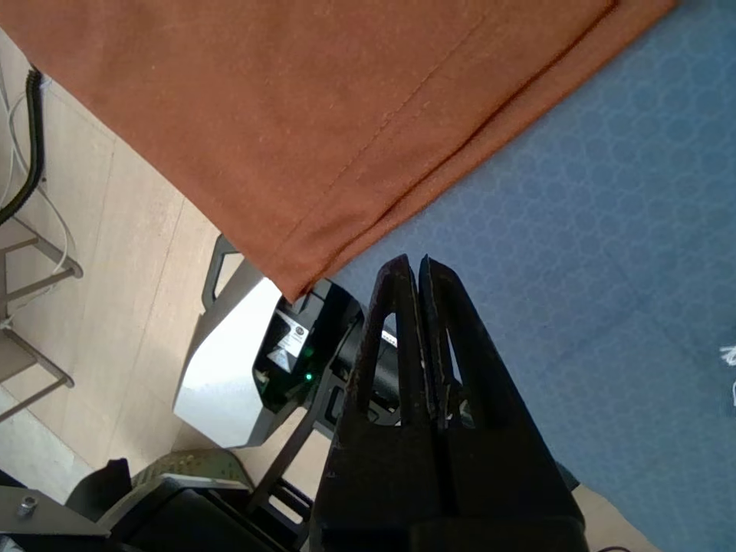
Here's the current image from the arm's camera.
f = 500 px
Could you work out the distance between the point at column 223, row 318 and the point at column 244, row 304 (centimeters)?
5.7 cm
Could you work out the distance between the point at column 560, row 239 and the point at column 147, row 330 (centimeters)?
135.6 cm
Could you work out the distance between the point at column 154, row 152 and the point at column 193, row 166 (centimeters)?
2.3 cm
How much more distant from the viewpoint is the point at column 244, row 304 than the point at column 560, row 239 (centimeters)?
56.1 cm
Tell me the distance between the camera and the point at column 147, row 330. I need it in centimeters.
134.3 cm
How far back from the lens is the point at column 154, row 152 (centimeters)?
23.0 cm
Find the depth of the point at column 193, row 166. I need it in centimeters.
22.4 cm
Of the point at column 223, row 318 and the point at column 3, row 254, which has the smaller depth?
The point at column 223, row 318
